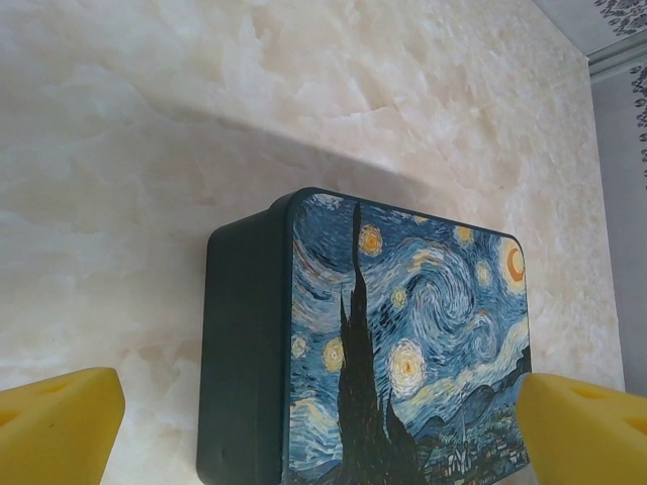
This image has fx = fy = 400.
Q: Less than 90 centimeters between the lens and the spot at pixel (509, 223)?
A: yes
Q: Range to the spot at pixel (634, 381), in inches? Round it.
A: Approximately 24 inches.
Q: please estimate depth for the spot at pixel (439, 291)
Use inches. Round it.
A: Looks like 7 inches.
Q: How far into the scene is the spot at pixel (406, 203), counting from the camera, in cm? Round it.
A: 30 centimeters from the camera.
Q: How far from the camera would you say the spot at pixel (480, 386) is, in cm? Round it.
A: Looks like 20 centimeters.
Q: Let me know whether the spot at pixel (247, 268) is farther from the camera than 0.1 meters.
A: yes
